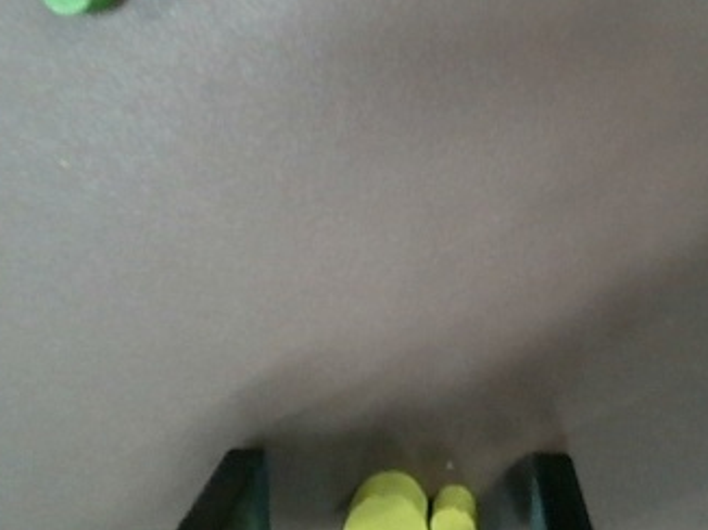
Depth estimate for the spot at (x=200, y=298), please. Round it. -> The depth is 6 inches.
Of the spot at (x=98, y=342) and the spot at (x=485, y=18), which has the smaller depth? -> Pretty sure it's the spot at (x=485, y=18).
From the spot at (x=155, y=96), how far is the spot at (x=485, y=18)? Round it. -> It's about 2 inches.
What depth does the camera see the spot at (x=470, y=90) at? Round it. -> Depth: 5 inches.
